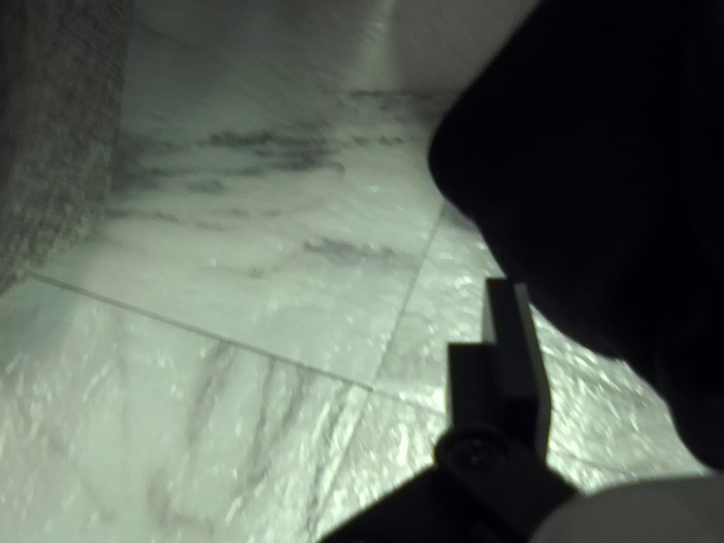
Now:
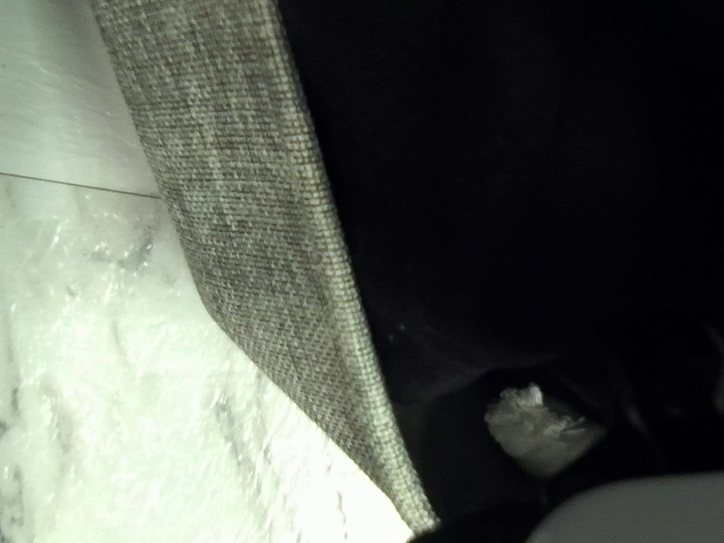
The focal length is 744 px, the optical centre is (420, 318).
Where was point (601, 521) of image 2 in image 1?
on the gripper
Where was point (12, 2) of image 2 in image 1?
out of view
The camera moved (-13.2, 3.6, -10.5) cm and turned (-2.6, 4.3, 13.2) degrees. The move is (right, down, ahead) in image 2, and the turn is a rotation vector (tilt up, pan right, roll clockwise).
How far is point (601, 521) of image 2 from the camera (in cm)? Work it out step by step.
Same point in image 1: it moves with the camera, so can't triangulate
Depth ≈ 7.3 cm
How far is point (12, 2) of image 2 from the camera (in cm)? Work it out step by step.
Same point in image 1: out of view, so can't triangulate
Depth ≈ 23.2 cm
